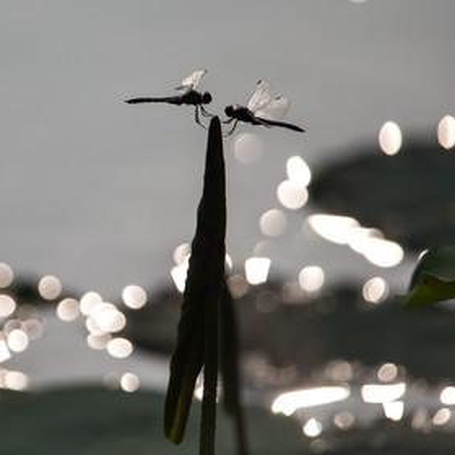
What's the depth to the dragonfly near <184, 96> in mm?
From where the picture was taken, the dragonfly near <184, 96> is about 924 mm away.
